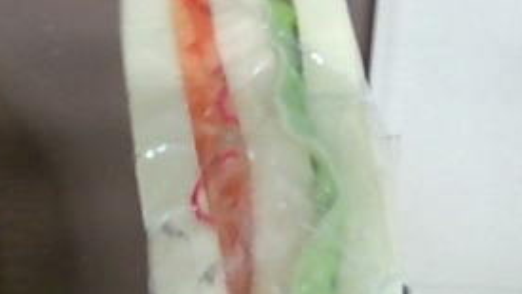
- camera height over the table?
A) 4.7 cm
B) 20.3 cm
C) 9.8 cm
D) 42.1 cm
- D
